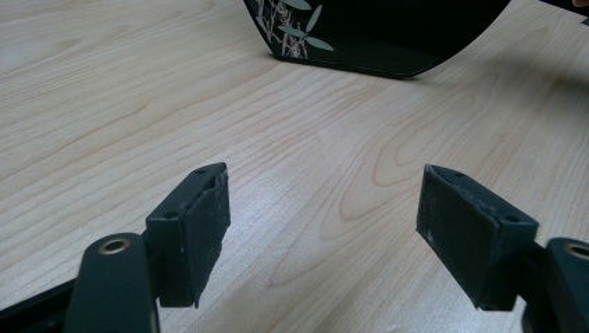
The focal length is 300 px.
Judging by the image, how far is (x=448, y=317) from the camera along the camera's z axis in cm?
11.8

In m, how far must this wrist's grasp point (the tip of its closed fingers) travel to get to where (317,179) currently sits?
0.043

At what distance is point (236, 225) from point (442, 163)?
0.120 metres

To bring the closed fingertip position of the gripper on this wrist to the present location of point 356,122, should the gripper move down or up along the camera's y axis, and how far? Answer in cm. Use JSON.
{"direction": "up", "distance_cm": 3.5}

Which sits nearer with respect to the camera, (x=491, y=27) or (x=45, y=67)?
(x=45, y=67)

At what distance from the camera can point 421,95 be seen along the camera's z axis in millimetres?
214

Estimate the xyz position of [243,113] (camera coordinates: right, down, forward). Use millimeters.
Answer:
(-31, -33, 183)

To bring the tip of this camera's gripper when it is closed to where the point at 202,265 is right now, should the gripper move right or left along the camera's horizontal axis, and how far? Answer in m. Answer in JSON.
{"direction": "left", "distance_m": 0.033}

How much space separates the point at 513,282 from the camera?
62 mm

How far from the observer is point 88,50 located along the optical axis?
0.679ft

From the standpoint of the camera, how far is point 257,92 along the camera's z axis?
0.645ft

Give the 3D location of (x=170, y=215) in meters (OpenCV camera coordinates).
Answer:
(-0.028, 0.011, 0.067)

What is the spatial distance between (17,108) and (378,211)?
0.202 meters

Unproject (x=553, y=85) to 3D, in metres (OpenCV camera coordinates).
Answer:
(0.209, -0.066, 0.242)

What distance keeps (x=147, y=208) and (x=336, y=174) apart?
0.305 feet

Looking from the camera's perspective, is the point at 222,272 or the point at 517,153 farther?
the point at 517,153

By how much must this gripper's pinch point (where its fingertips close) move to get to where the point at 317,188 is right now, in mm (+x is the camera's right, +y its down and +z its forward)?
(2, 3, 39)

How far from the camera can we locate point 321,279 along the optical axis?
0.123 meters

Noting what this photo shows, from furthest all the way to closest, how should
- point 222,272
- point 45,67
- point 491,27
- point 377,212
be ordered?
point 491,27
point 45,67
point 377,212
point 222,272

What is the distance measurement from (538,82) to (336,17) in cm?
17.6

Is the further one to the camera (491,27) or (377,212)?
(491,27)

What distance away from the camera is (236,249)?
12.8 centimetres

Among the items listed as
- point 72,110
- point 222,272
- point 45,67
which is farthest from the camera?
point 45,67

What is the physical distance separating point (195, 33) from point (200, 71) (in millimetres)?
52

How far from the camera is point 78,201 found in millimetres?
134

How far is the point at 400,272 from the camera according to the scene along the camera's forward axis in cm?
12.8
